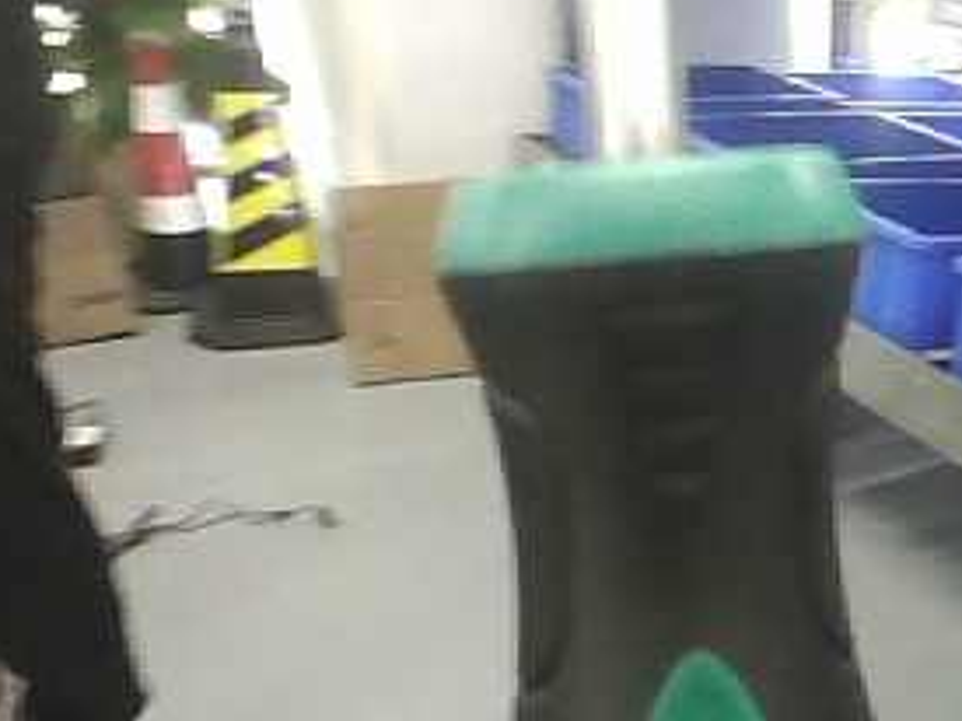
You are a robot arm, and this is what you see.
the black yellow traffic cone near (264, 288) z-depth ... 131 inches.
